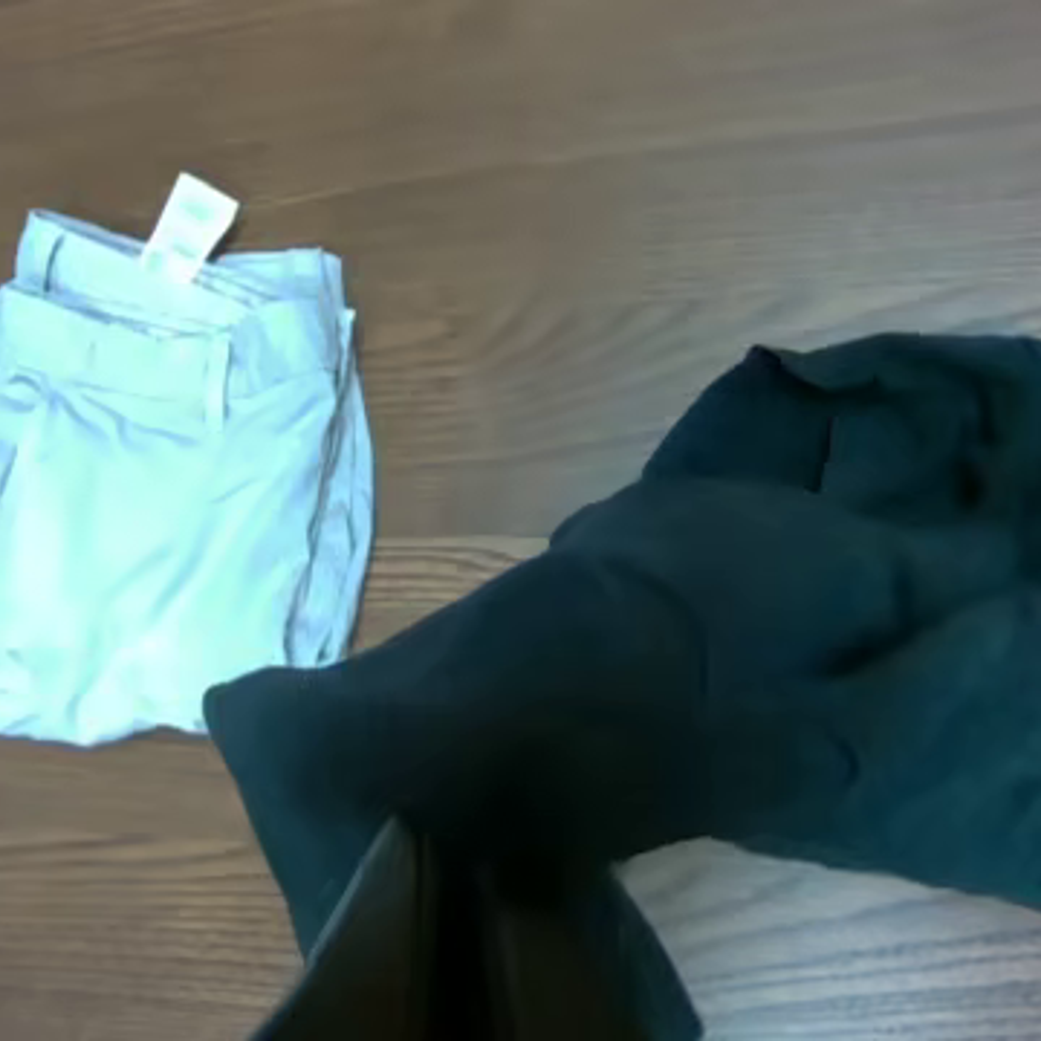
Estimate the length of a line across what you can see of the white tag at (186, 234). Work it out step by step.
True size ≈ 5.5 cm
Opposite edges: (168, 272), (211, 187)
Size in the image = √((211 - 168)² + (272 - 187)²) = 95 px
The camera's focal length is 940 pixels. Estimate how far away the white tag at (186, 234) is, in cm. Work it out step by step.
Depth = focal length · true size / size in the image = 940 · 5.5 / 95 = 54.4 cm
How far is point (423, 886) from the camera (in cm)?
7.5
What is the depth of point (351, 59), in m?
0.563
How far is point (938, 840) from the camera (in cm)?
38.7
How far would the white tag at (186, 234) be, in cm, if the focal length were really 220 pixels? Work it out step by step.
Depth = focal length · true size / size in the image = 220 · 5.5 / 95 = 12.7 cm
